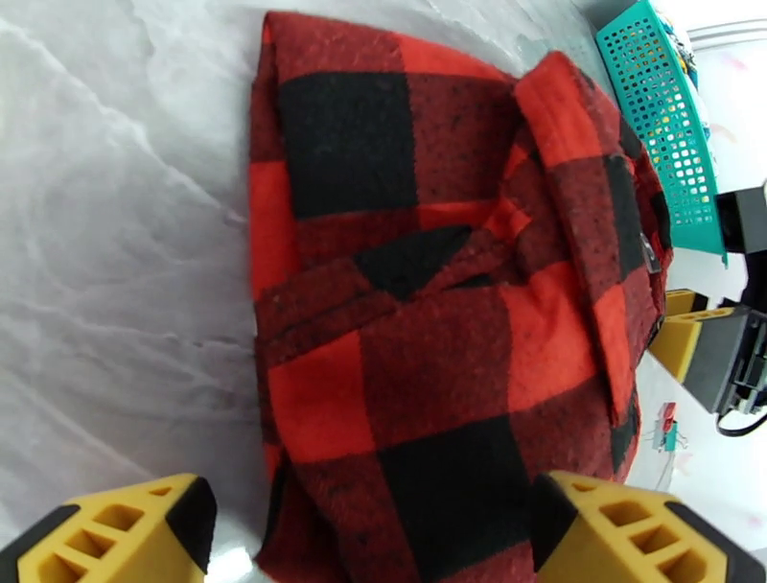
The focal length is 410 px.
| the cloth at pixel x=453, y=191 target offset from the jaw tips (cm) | right 2, up 6 and forward 6 |
